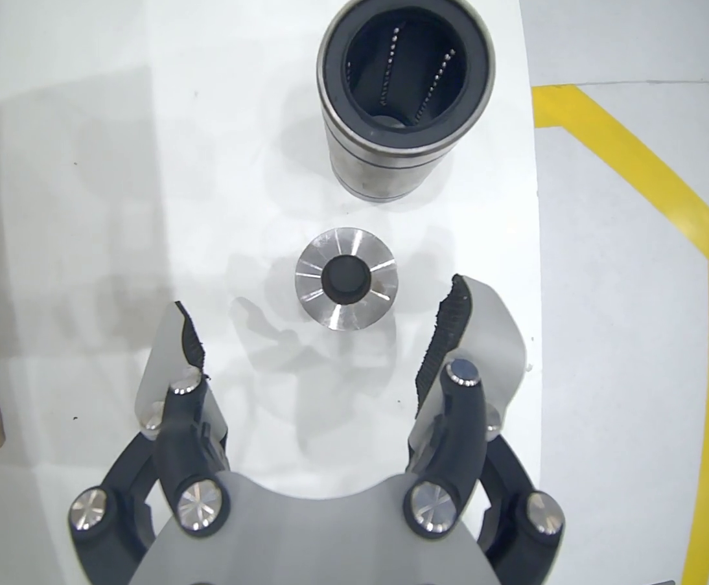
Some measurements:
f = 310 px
### What depth would a depth sensor at the camera report for the small silver metal cone at 345,277? Report lengths in m. No need to be exact.
Approximately 0.11 metres.

### Is point 30,571 more in the foreground than point 605,536? Write 1 for yes and 0 for no.
1

### If you stretched a string from point 466,468 straight to point 377,381, how long would it be? Report lengths in m. No need to be exact.
Best guess: 0.10 metres.

### I'm wondering how far the small silver metal cone at 345,277 is from point 30,571. Report lengths in m. No need to be exact.
Around 0.32 metres.

### Not the pixel distance, the real one: how far is point 410,54 from point 605,536? Report lengths in m. No need to be exact.
Roughly 1.16 metres.

